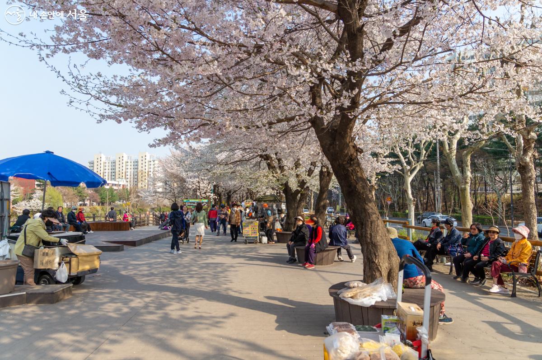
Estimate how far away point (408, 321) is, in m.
3.74
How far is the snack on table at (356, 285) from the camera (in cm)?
543.4
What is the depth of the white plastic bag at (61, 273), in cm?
719.5
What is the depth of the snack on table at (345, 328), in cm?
379.0
